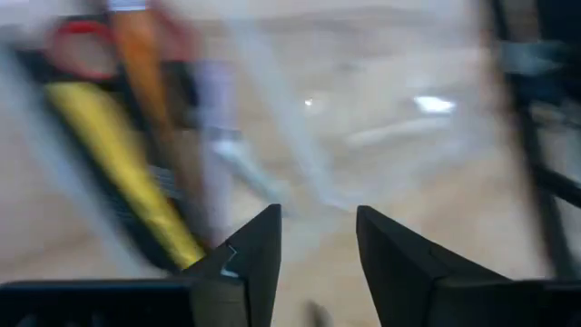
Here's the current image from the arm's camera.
Prompt: Which vertical direction in the frame gets the orange pen near (150, 91) over to the yellow pen near (123, 173)?
a: down
b: up
Response: a

Prompt: Would a 3cm advance of the gripper leave its fingertips short of the spot where they're even with the yellow pen near (123, 173)?
a: No
b: Yes
Response: b

Prompt: Would moving the gripper left take it toward the red scissors handle near (82, 36)?
a: No
b: Yes
Response: b

Prompt: How do I get the yellow pen near (123, 173) to the location of the red scissors handle near (82, 36)? Answer in camera directions: left/right, up/down, forward/back.
a: 2cm to the right, 7cm up and 0cm back
b: 2cm to the left, 7cm down and 0cm back
c: 2cm to the right, 7cm down and 0cm back
d: 2cm to the left, 7cm up and 0cm back
Response: d

Prompt: If the orange pen near (150, 91) moves right, does it get farther from the gripper?
a: No
b: Yes
Response: a

